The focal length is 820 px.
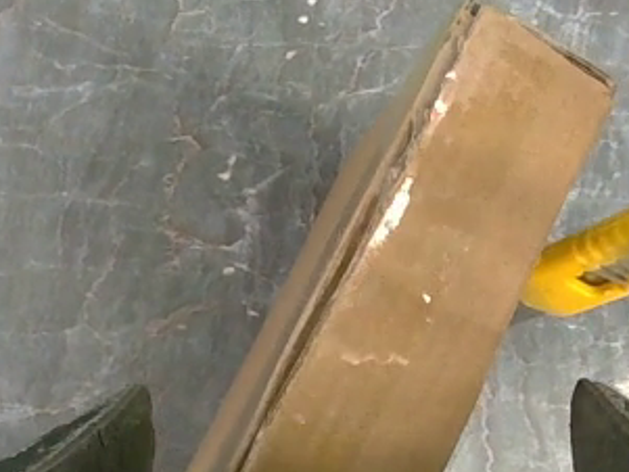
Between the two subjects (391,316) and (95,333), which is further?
(95,333)

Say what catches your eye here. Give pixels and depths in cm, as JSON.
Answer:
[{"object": "box", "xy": [381, 427], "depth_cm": 13.0}]

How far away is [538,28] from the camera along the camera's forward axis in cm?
29.2

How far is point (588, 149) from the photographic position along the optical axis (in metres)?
0.145

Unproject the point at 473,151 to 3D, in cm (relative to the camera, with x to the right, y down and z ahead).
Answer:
(2.7, -1.4, 13.8)

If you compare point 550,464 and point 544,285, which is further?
point 550,464

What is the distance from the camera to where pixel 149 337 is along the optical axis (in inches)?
10.35

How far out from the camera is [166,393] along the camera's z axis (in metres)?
0.260

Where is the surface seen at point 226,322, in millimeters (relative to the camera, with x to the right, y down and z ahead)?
(-28, 28, 266)

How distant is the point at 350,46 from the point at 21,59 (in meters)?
0.107

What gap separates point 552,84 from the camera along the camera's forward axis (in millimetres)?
143

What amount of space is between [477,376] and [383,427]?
0.019 metres

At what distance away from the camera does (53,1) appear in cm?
28.0

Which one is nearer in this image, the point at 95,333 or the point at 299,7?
the point at 95,333

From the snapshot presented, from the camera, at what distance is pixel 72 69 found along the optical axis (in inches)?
10.90

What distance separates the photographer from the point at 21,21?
10.96 inches

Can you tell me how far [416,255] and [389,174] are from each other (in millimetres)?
14

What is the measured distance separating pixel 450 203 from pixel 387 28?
6.50 inches
